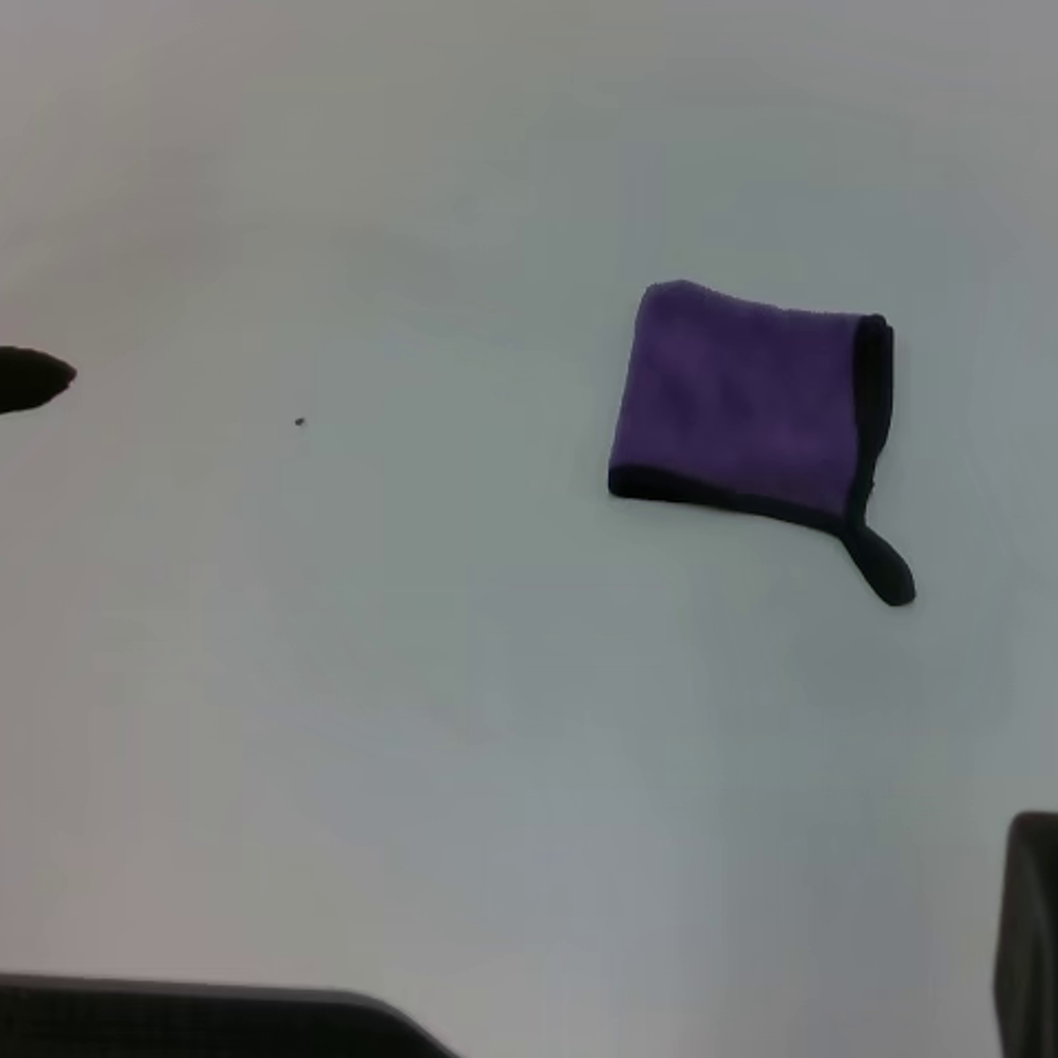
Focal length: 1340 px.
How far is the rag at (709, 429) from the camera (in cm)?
57.2
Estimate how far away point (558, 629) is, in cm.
53.3
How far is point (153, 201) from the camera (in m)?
0.667
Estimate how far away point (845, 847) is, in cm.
48.3
